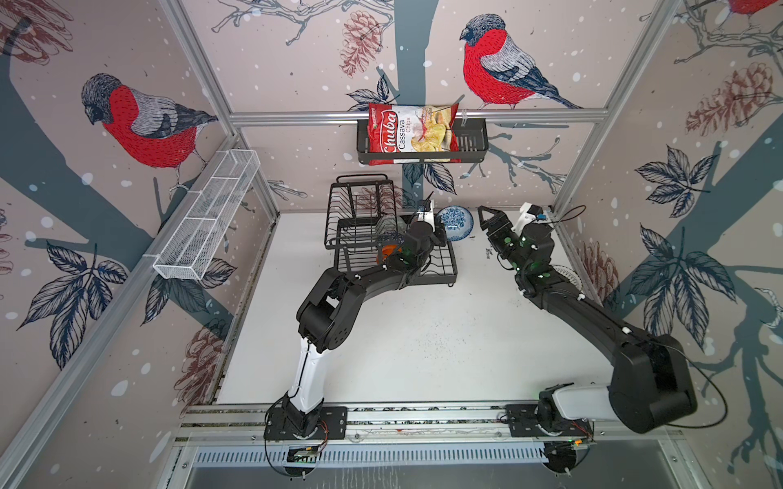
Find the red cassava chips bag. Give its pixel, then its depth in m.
(391, 128), 0.906 m
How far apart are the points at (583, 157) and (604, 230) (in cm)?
28.9
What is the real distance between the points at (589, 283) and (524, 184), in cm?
44.4
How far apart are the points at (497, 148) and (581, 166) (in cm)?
32.2
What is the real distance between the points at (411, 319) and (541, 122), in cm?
79.3
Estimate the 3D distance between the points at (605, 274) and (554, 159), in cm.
44.5
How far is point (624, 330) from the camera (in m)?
0.472
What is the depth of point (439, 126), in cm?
89.2
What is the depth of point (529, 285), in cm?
63.6
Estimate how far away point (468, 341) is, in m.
0.891
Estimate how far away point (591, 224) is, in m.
1.099
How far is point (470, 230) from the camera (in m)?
0.906
